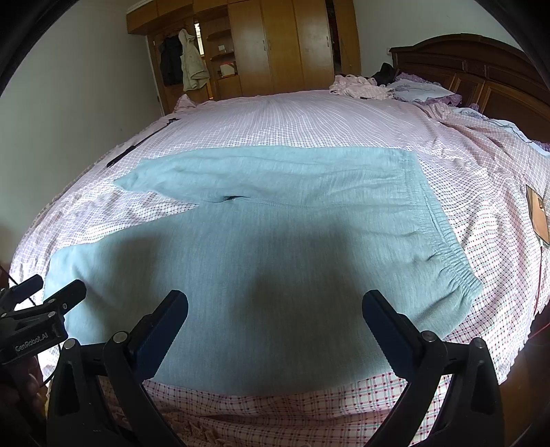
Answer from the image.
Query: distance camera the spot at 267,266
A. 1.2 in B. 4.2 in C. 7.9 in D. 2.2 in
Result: C
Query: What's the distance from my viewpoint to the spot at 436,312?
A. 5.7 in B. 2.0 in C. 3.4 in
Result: A
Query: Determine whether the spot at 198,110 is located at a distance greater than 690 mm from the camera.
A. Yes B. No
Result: A
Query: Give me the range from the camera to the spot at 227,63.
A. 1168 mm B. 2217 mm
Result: B
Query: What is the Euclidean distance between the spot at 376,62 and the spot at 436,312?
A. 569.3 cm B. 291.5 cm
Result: B
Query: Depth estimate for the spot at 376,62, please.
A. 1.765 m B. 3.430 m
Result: A
